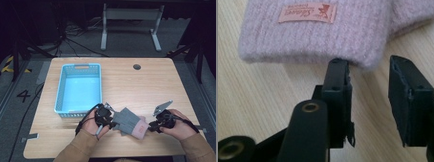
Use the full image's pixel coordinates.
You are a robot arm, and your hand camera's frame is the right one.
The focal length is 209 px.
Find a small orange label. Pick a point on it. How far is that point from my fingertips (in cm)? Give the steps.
Where the fingertips would meet: at (368, 70), depth ≈ 11.2 cm
Small orange label: at (306, 13), depth ≈ 10.9 cm
Forward = object depth − fingertip depth = 10.9 − 11.2 = -0.3 cm
Right of the fingertips ≈ -3.2 cm
Down from the fingertips ≈ -3.0 cm
Distance = √(forward² + right² + down²) = √((-0.3)² + (-3.2)² + (-3.0)²) = 4.4 cm
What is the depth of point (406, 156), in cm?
12.2
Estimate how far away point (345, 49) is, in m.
0.102
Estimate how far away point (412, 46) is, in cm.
13.0
